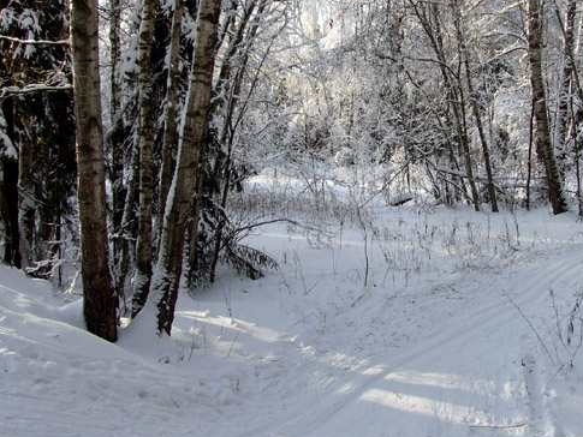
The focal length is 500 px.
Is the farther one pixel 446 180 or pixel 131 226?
pixel 446 180

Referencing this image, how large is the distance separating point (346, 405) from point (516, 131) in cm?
1453

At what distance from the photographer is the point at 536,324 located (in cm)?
499

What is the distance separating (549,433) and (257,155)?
6721mm

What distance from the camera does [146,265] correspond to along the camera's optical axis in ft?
17.5

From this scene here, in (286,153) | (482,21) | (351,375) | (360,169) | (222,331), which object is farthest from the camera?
(360,169)

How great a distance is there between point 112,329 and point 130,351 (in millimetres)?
255

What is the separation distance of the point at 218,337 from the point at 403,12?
4791 millimetres

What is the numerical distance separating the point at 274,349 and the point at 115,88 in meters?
3.97

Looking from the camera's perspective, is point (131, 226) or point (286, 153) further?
point (286, 153)

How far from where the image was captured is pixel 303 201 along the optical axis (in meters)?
13.5

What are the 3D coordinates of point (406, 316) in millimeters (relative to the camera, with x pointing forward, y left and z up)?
(5987, -1417, -1181)

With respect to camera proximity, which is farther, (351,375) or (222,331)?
(222,331)

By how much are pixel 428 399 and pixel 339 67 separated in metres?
7.21

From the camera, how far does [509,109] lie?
49.5 ft

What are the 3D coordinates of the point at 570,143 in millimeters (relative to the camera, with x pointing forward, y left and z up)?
(13881, -8462, 2259)

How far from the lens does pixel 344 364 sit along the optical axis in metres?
5.08

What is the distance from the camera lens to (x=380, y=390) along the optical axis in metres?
4.43

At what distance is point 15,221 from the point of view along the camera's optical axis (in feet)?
27.1

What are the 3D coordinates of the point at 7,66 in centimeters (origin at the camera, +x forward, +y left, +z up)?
(781, 410, 226)

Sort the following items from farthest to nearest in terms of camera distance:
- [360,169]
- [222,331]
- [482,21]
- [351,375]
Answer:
[360,169]
[482,21]
[222,331]
[351,375]

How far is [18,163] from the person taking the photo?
315 inches

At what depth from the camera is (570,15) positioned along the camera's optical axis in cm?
1084
